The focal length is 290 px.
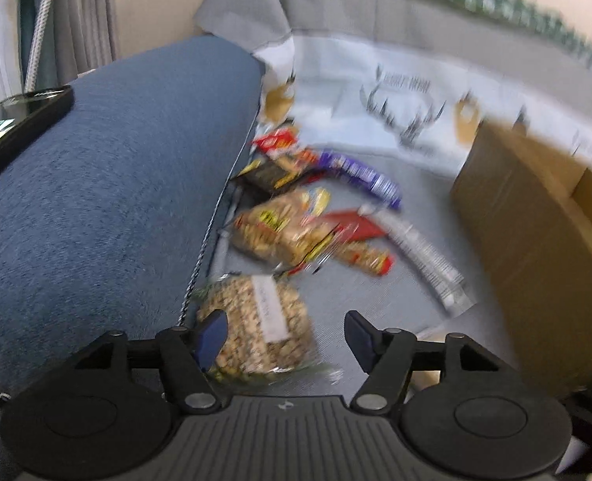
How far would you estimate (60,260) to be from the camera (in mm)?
84

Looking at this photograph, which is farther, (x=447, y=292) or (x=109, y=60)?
(x=109, y=60)

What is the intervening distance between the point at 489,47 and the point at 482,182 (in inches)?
16.95

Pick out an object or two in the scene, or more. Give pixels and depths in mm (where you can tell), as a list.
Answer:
- phone (22, 116)
- cardboard box (531, 238): 207 mm
- blue cushion (119, 179): 121 mm

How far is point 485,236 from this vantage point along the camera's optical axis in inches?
11.38

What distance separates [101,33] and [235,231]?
782mm

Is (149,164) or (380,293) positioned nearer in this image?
(149,164)

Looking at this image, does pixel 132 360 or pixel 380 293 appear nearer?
pixel 132 360

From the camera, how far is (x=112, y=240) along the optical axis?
110 millimetres

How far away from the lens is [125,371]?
0.213ft

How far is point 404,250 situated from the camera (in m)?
0.286

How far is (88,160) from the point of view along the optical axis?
10.9cm

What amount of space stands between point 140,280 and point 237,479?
117 millimetres

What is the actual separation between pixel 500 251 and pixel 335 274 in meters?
0.187

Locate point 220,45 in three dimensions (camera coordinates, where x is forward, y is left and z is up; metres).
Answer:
(0.347, 0.109, 0.287)

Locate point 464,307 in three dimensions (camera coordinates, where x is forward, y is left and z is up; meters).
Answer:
(0.241, -0.162, -0.063)

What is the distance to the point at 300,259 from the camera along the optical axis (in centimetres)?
22.6

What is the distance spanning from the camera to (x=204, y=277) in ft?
0.778
